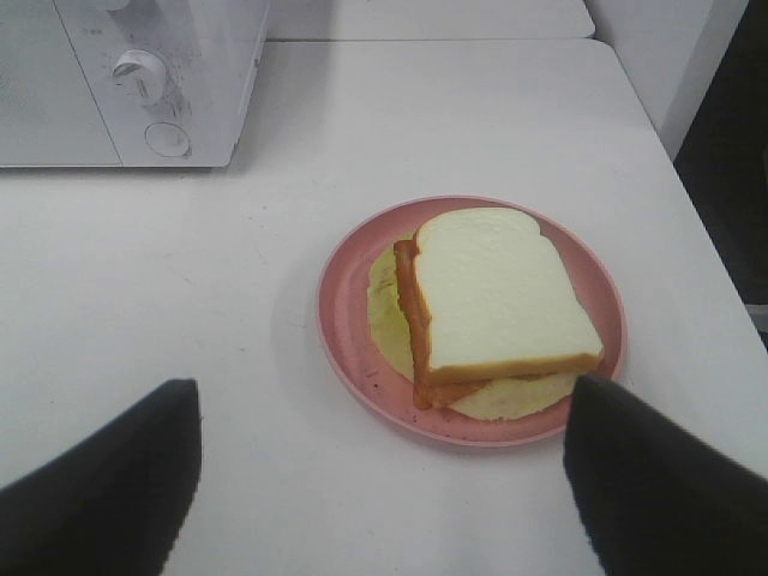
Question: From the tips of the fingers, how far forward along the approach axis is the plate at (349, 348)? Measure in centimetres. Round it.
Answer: Estimated 26 cm.

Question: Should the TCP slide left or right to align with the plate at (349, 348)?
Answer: Left, as far as I can tell.

